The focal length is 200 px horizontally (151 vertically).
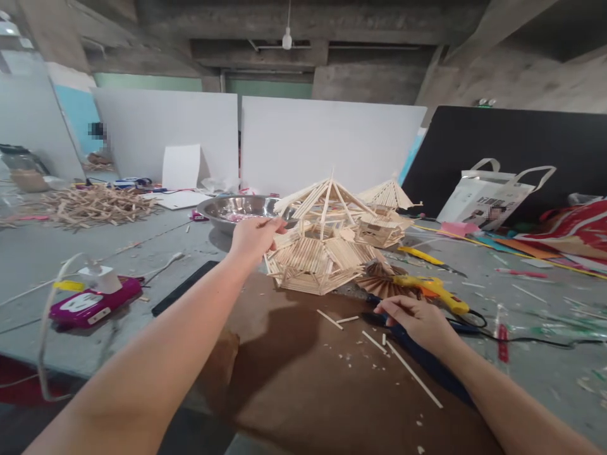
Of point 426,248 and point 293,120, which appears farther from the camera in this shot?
point 293,120

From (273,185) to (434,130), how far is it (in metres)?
0.79

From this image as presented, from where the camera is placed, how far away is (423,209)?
1024 millimetres

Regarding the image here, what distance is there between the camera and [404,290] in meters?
0.43

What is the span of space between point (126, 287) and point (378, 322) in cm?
44.0

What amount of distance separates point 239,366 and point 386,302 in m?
0.22

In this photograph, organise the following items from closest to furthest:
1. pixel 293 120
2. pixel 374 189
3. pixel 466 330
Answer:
pixel 466 330, pixel 374 189, pixel 293 120

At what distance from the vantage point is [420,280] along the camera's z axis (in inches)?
16.80

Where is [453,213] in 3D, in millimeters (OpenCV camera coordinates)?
(651, -79, 891)

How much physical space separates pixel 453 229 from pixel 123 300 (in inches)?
38.39

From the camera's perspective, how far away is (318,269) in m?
0.35

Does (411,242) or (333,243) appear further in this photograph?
(411,242)

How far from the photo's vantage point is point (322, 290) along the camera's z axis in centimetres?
39.8

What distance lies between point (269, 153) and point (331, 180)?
0.79m

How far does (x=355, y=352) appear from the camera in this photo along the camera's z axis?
293 millimetres

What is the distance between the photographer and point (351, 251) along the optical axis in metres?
0.39

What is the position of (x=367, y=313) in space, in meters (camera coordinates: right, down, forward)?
(0.112, 0.202, 0.359)

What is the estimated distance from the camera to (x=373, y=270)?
483mm

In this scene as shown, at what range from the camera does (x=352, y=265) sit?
1.215 ft

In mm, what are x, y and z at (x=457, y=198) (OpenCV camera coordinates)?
(654, -163, 872)

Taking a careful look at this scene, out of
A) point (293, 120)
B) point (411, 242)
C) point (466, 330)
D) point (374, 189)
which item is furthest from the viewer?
point (293, 120)

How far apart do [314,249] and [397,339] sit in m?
0.23
